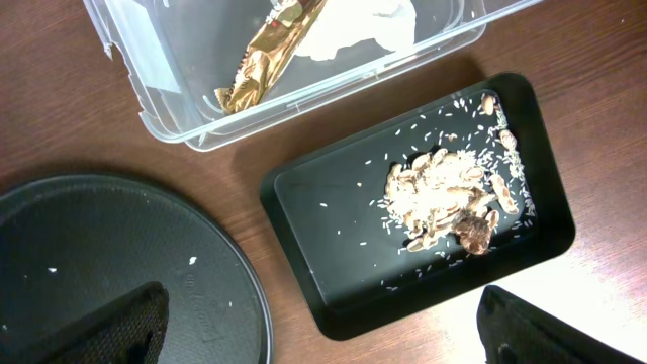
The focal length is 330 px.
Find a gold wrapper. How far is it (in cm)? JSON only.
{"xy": [277, 39], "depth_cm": 28.1}
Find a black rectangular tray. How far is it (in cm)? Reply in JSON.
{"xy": [349, 272], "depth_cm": 35.6}
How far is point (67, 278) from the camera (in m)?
0.351
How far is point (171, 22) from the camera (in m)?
0.319
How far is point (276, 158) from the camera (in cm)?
34.1
